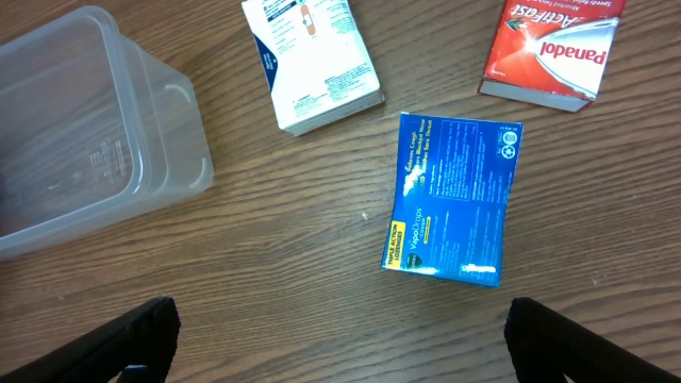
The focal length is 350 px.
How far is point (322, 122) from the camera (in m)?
0.270
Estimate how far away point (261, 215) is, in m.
0.299
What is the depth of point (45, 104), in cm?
33.4
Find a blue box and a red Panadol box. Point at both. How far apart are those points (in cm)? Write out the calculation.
Blue box: at (458, 153), depth ≈ 23.3 cm
Red Panadol box: at (549, 52), depth ≈ 22.3 cm
Gap across the image ≈ 8.6 cm
Depth gap = 23.3 - 22.3 = 1.0 cm
Straight-line distance = √(gap across the image² + depth gap²) = √(8.6² + 1.0²) = 8.7 cm
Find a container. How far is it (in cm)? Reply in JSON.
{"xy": [104, 154], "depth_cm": 33.7}
